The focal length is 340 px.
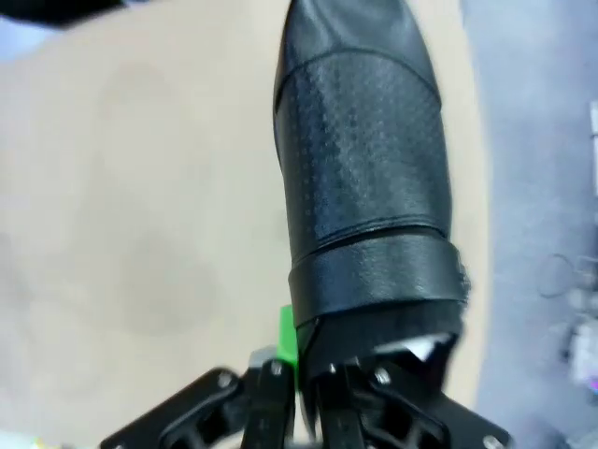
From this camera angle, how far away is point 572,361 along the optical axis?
60.13 inches

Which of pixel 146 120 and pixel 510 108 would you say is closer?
pixel 146 120

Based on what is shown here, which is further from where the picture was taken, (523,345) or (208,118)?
(523,345)

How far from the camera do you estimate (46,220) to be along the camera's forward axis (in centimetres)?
31.5

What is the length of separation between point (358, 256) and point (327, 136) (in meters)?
0.044

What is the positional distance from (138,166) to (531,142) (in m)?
1.565

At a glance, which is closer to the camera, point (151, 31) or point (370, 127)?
point (370, 127)

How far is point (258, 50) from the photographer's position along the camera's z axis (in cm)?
30.0

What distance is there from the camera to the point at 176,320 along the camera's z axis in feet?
1.142

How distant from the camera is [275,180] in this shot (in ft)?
1.070

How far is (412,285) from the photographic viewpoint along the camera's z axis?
3.91 inches

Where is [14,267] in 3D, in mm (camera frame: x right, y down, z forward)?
(-363, 46, 322)

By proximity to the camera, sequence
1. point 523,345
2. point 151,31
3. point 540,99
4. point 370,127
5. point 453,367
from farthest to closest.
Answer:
point 523,345 → point 540,99 → point 453,367 → point 151,31 → point 370,127

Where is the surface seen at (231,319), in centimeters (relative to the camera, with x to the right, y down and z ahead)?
(-7.3, 9.4, 35.2)

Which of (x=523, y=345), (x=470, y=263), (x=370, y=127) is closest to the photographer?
(x=370, y=127)

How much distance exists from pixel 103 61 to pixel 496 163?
1.432 metres

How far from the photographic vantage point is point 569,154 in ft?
4.152

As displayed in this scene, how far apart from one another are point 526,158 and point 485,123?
0.270 metres

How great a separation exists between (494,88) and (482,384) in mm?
1450

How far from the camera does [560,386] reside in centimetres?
156.5

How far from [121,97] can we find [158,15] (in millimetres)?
97

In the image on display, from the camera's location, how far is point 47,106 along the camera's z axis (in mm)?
290

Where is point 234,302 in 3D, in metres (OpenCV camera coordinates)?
(-0.068, 0.075, 0.348)
